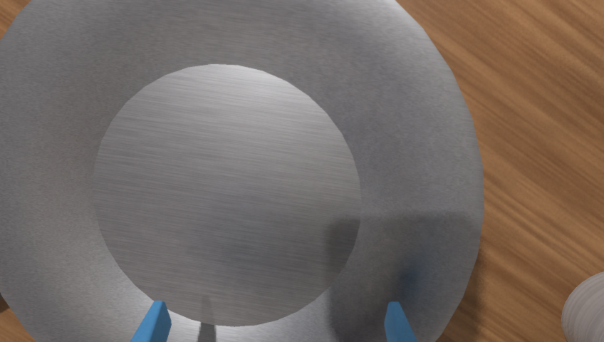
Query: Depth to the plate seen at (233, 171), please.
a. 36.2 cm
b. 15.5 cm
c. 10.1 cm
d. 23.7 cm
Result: b.
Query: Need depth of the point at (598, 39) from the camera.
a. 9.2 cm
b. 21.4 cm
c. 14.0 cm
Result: c.
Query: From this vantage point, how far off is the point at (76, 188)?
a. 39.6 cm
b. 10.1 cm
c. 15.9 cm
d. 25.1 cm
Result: c.
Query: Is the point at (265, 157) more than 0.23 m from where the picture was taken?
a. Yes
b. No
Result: b.
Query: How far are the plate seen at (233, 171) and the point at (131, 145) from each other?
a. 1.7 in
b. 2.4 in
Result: a.
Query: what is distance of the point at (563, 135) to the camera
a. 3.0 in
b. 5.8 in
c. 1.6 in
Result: b.
